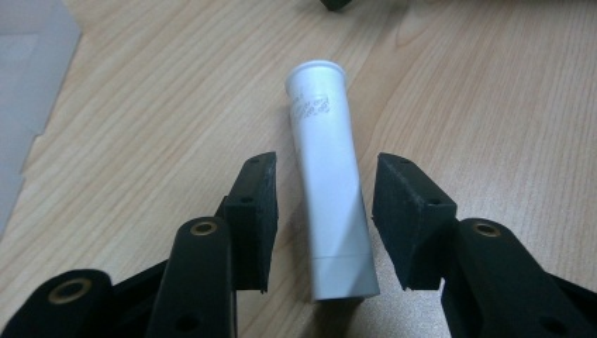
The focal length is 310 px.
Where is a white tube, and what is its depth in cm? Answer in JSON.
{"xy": [328, 175], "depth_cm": 9.3}
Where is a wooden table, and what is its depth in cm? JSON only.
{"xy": [493, 106], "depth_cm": 14.6}
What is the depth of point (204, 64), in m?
0.159
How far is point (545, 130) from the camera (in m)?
0.140
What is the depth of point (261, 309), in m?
0.104
